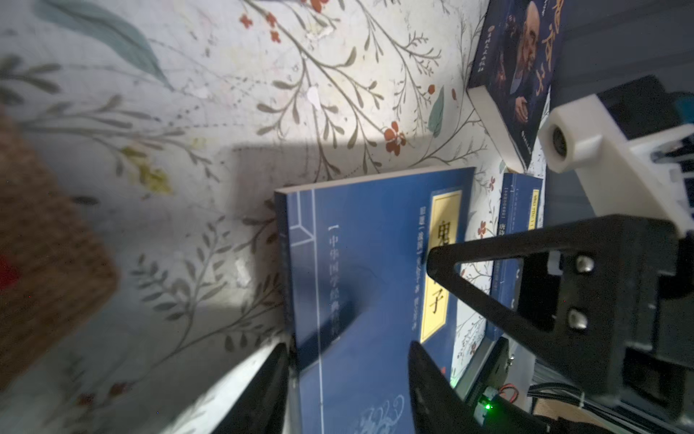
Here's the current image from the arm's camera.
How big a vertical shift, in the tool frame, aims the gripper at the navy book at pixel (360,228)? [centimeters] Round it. Up 4 cm
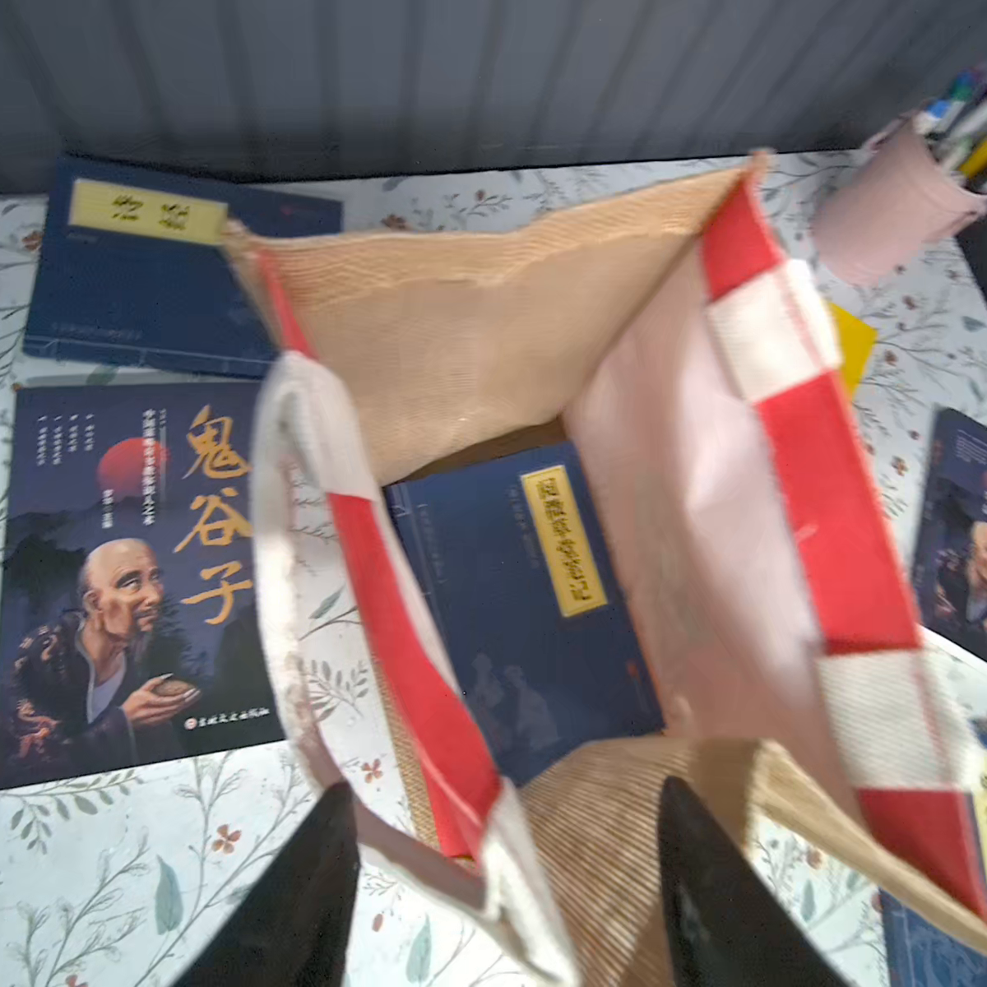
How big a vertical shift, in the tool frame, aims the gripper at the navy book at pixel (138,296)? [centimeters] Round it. Up 3 cm
